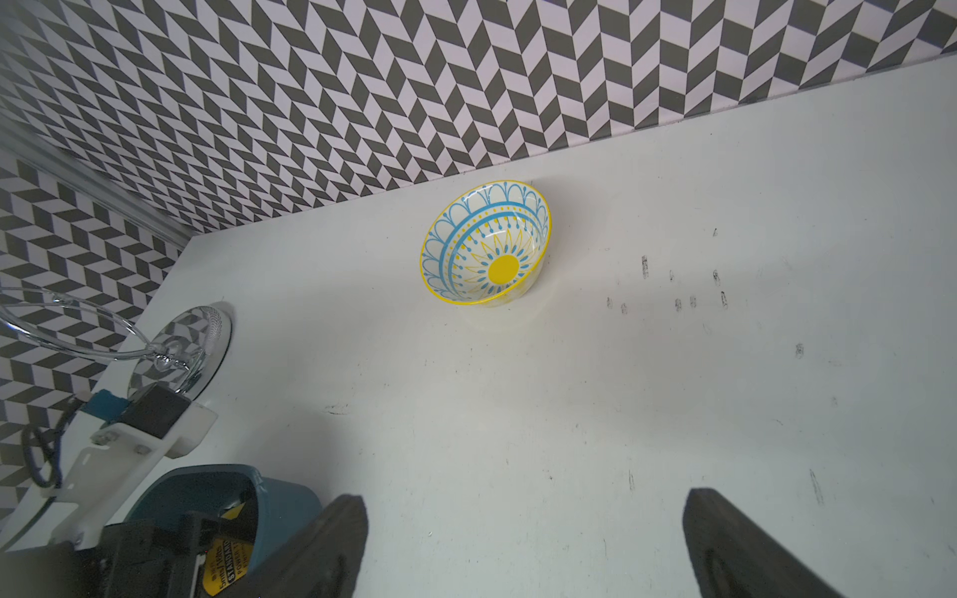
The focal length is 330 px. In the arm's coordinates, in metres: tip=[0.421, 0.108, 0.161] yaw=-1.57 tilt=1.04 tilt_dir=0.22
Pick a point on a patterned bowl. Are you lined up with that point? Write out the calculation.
Patterned bowl: pixel (486, 239)
Spot straight below the gripper: (579, 515)
Error right in the image ≈ -0.064 m
Error up in the image ≈ 0.223 m
Image right, in the arm's axes = (cos(yaw), sin(yaw)) = (cos(-1.57), sin(-1.57)) = (0.001, -1.000)
Image up, in the arm's axes = (-sin(yaw), cos(yaw)) = (1.000, 0.001)
Move = error right * image right + error up * image up = -0.064 * (0.001, -1.000) + 0.223 * (1.000, 0.001) = (0.223, 0.064) m
Target = tip + move = (0.421, 0.108) + (0.223, 0.064) = (0.644, 0.172) m
Distance to move = sqrt(0.223^2 + 0.064^2) = 0.232 m
Lined up (within 0.02 m)? 0.232 >= 0.02, so no
